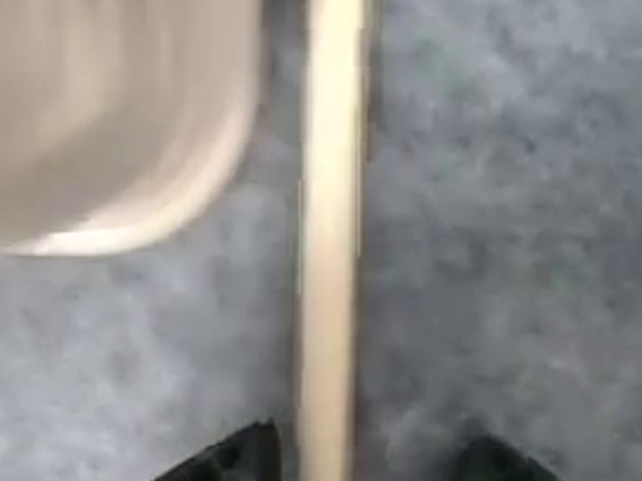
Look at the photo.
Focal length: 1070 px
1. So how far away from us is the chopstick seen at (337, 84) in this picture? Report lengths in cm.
11.5
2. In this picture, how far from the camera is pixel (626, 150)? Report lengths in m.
0.114
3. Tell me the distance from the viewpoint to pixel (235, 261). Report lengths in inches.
4.7
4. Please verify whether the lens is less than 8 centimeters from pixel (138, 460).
No
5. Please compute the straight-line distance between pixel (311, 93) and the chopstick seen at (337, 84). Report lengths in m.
0.003
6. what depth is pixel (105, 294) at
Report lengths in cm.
12.3
